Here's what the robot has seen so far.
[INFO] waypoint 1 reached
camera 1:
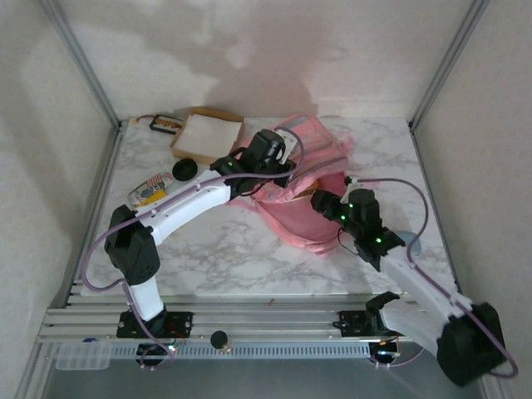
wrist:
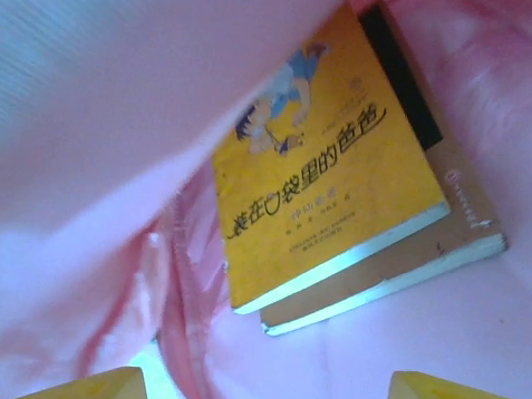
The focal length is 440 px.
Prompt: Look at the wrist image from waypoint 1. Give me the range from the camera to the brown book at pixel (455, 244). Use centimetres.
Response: 20.1 centimeters from the camera.

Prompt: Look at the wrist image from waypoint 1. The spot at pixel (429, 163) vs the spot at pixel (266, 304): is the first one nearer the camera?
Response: Yes.

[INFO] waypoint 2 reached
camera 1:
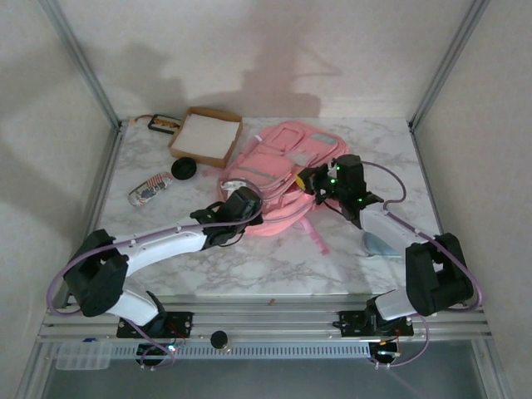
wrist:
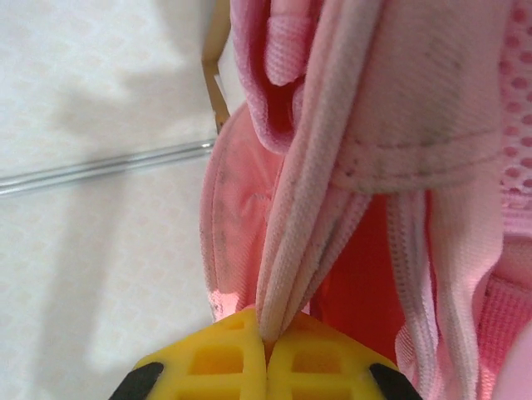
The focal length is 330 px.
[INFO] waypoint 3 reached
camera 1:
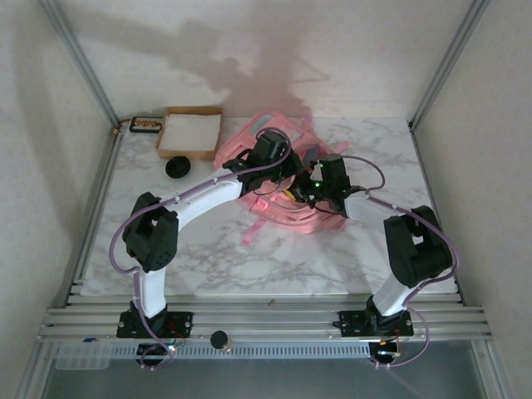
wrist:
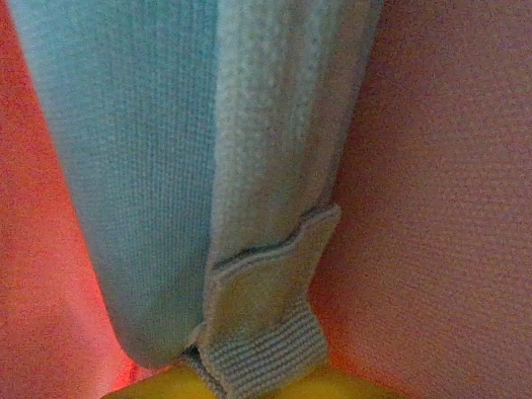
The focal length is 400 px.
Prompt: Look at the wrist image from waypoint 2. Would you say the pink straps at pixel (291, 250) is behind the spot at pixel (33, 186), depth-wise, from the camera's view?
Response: No.

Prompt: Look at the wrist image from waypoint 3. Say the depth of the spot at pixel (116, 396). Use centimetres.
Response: The spot at pixel (116, 396) sits about 6.5 centimeters away.

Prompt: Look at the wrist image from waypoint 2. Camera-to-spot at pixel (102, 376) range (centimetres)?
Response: 65.6 centimeters or so.

